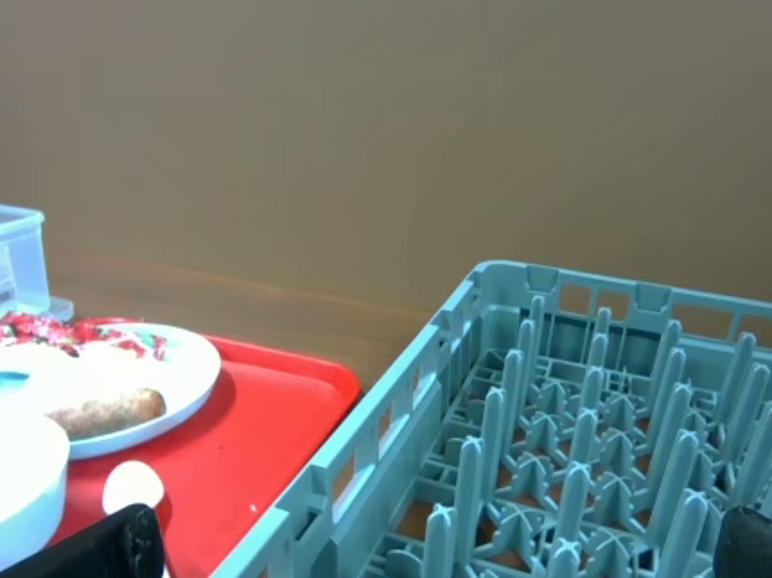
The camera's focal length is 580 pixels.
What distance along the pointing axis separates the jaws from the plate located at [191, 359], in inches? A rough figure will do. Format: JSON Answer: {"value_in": 14}
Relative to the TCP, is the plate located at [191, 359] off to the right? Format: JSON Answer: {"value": false}
